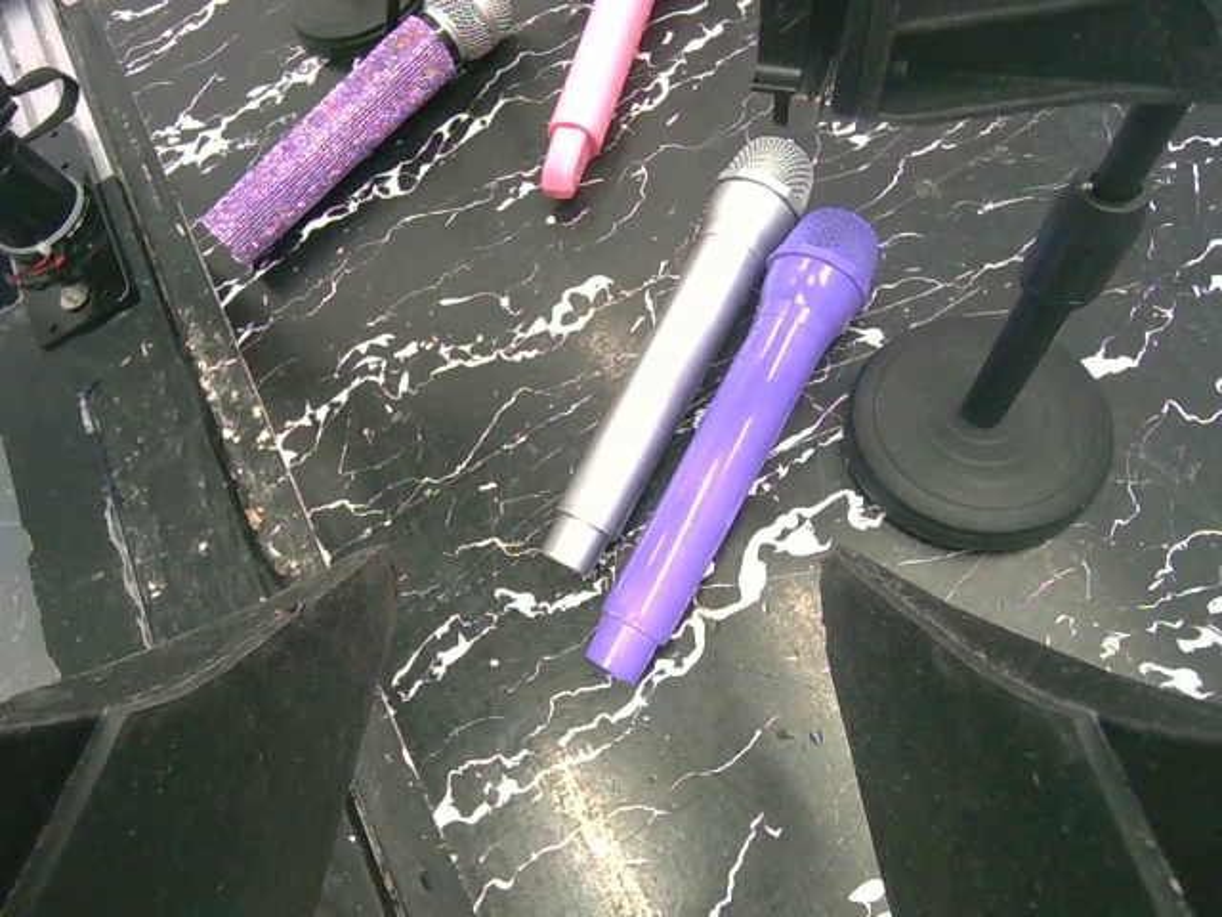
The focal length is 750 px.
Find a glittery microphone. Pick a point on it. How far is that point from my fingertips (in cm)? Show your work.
Where the fingertips would meet: at (604, 566), depth ≈ 14.9 cm
Glittery microphone: at (417, 58), depth ≈ 45.6 cm
Ahead = object depth - fingertip depth = 45.6 - 14.9 = 30.7 cm
Right of the fingertips ≈ -11.8 cm
Down from the fingertips ≈ -27.0 cm
Distance = √(ahead² + right² + down²) = √(30.7² + (-11.8)² + (-27.0)²) = 42.6 cm
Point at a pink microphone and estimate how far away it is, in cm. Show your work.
Pixel: (579, 100)
Edges: (565, 86), (616, 104)
Size in pixels = √((616 - 565)² + (104 - 86)²) = 54 px
True size ≈ 3.0 cm
Depth = focal length · true size / size in pixels = 750 · 3.0 / 54 = 41.7 cm
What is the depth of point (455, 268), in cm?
43.2
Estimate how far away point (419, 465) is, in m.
0.388
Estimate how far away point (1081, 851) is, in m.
0.066
